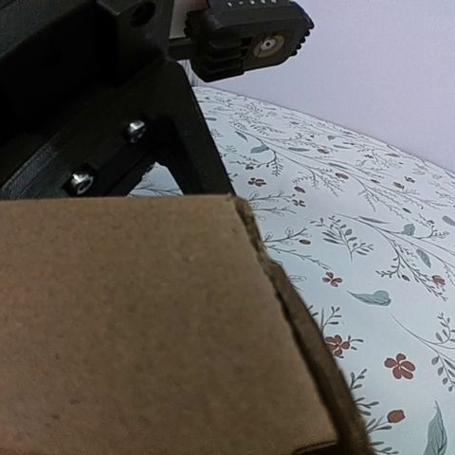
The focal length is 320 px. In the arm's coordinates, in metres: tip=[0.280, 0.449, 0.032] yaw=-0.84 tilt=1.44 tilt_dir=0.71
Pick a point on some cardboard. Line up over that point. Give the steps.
Cardboard: pixel (132, 275)
Spot straight below the gripper: (225, 424)
Error right in the picture ≈ -0.023 m
Error up in the picture ≈ -0.013 m (as if seen from straight overhead; perspective puts the point's pixel above the landing spot)
Picture right, in the arm's axes = (cos(yaw), sin(yaw)) = (cos(-0.84), sin(-0.84)) = (0.667, -0.745)
Picture up, in the arm's axes = (-sin(yaw), cos(yaw)) = (0.745, 0.667)
Move = error right × picture right + error up × picture up = -0.023 × (0.667, -0.745) + (-0.013) × (0.745, 0.667) = (-0.025, 0.008) m
Goal = tip + move = (0.280, 0.449) + (-0.025, 0.008) = (0.255, 0.457) m
Distance to move = √((-0.025)² + 0.008²) = 0.026 m
Lined up to begin with (within 0.02 m)? 0.026 ≥ 0.02, so no
